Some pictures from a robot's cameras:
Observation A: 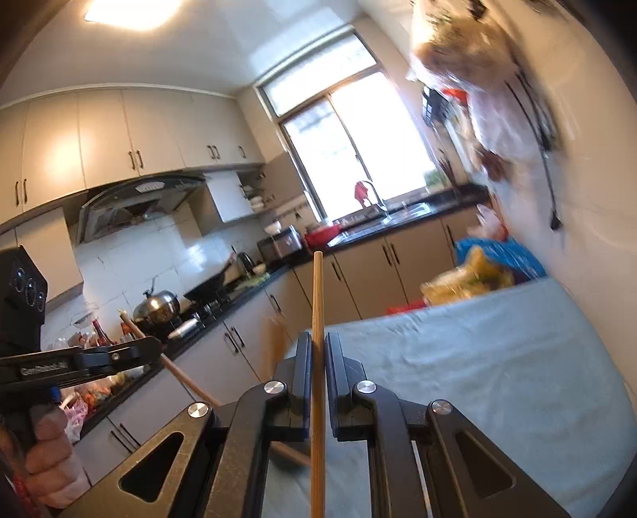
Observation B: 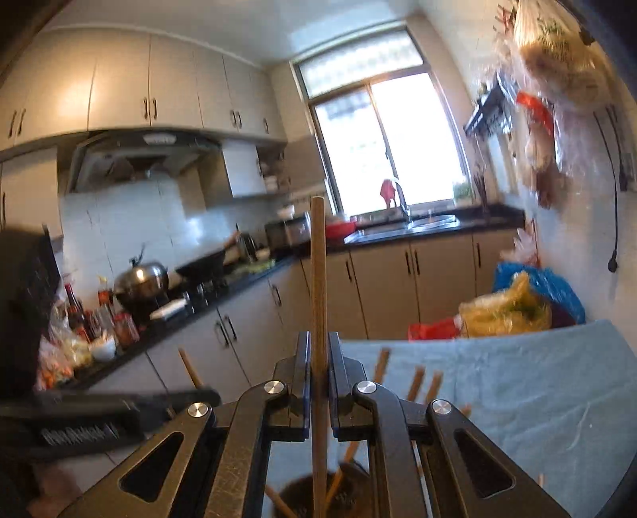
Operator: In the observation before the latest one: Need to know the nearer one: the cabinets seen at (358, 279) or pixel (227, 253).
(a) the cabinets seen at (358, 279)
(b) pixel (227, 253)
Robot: a
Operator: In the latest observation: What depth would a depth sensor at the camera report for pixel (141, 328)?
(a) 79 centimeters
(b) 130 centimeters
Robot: a
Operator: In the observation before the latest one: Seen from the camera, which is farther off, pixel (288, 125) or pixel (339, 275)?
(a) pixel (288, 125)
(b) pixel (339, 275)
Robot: a
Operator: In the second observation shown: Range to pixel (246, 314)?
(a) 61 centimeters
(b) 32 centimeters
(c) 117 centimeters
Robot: c
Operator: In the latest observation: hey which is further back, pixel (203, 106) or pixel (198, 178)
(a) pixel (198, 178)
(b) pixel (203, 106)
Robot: a
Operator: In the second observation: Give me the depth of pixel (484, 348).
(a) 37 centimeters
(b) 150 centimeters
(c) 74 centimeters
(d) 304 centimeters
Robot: a
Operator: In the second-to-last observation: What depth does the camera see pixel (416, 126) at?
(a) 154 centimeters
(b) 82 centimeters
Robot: a
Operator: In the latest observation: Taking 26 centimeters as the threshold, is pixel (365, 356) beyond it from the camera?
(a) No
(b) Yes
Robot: b
